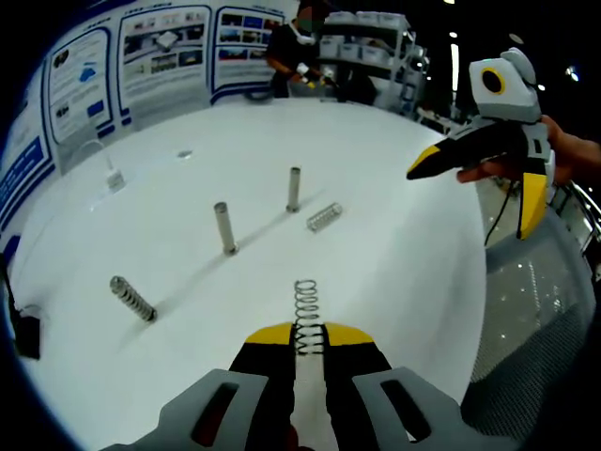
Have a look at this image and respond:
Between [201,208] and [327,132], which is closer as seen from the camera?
[201,208]

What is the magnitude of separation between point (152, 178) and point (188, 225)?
0.601 ft

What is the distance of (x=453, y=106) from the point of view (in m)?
3.715

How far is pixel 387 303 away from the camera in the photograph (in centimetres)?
16.8

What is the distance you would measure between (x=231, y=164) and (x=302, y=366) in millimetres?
328

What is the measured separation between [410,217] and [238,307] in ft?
0.854

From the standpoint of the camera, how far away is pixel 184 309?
142 millimetres

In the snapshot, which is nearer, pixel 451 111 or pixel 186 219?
pixel 186 219

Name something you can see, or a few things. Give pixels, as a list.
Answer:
- wall posters (160, 51)

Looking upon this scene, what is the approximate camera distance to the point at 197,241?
0.650 feet

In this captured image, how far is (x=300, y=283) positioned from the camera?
6.99 inches

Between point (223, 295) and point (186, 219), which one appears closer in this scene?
point (223, 295)

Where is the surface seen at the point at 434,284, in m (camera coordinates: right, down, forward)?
(0.149, 0.061, 0.186)

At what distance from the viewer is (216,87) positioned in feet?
5.225

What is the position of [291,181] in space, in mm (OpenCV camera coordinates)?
(-14, -55, 220)

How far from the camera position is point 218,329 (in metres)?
0.136

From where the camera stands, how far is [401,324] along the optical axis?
0.498 feet
